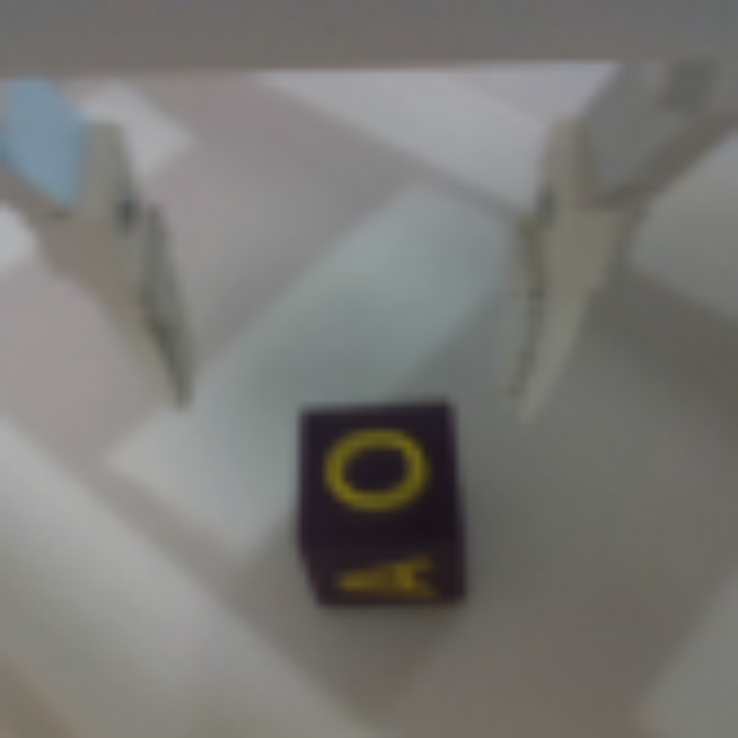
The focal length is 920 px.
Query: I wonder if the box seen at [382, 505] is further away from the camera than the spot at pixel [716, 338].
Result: No
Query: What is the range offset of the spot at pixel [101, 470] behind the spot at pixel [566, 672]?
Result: 3.5 cm
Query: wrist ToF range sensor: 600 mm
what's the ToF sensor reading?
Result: 600 mm
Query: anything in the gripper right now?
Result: No, it's empty.
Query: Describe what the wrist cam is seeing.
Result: A dark purple cube with yellow markings, a ring on top and an A-like shape on the side, sits on a pale surface with light and shadow patches. Two open gripper fingers come in from the upper left and upper right. The image is quite blurry.
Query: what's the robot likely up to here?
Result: It looks to be lining up to pick up a dark cube.
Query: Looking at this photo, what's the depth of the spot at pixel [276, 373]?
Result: 23.4 cm
